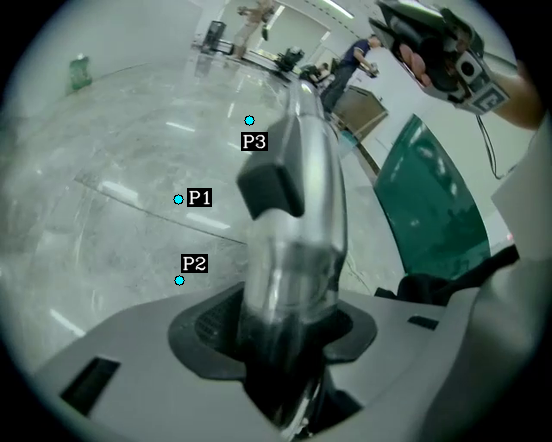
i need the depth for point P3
~379 mm
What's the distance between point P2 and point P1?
~117 mm
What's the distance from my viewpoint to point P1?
~172 mm
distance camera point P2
~131 mm
